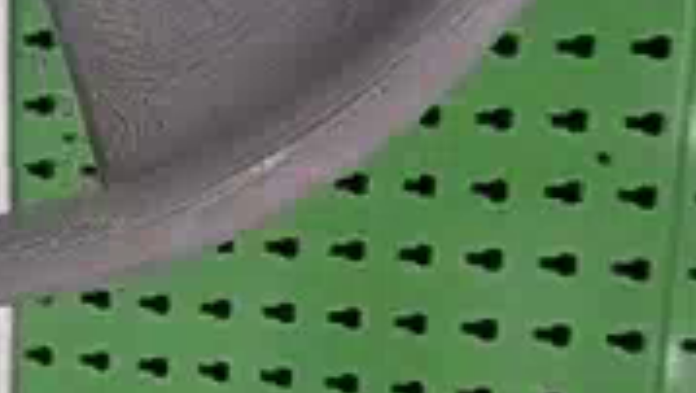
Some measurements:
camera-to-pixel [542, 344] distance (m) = 0.595
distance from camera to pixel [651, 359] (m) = 0.584
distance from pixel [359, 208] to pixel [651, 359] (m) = 0.231
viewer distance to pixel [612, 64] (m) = 0.585
